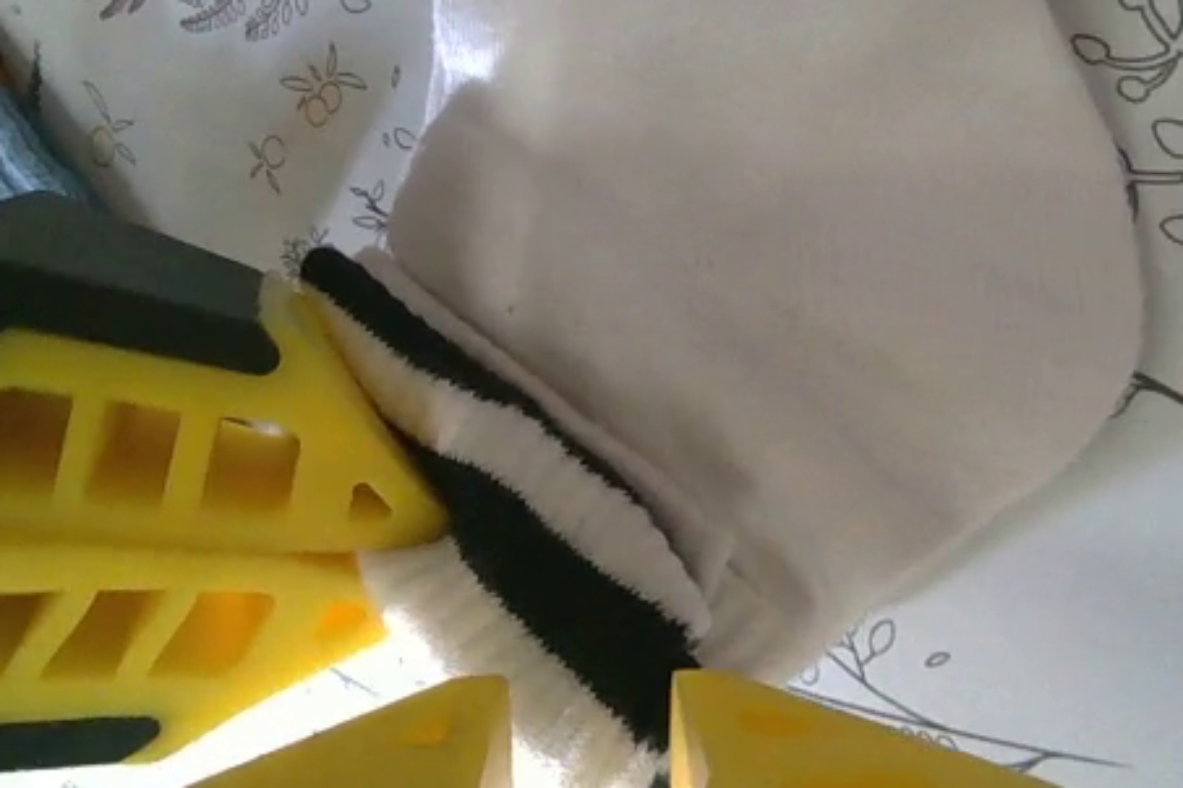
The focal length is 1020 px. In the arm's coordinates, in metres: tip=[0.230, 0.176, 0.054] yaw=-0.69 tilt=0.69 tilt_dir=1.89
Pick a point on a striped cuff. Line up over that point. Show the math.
Striped cuff: pixel (557, 588)
Going straight down, the gripper lands at: (757, 606)
Gap right in the image ≈ -0.016 m
Gap up in the image ≈ 0.005 m
Image right, in the arm's axes = (cos(yaw), sin(yaw)) = (cos(-0.69), sin(-0.69)) = (0.771, -0.637)
Image up, in the arm's axes = (-sin(yaw), cos(yaw)) = (0.637, 0.771)
Move = gap right * image right + gap up * image up = -0.016 * (0.771, -0.637) + 0.005 * (0.637, 0.771) = (-0.009, 0.014) m
Goal = tip + move = (0.230, 0.176) + (-0.009, 0.014) = (0.221, 0.190) m
Length of the move = sqrt((-0.009)^2 + 0.014^2) = 0.017 m
Already lined up (within 0.02 m)? 0.017 < 0.02, so yes
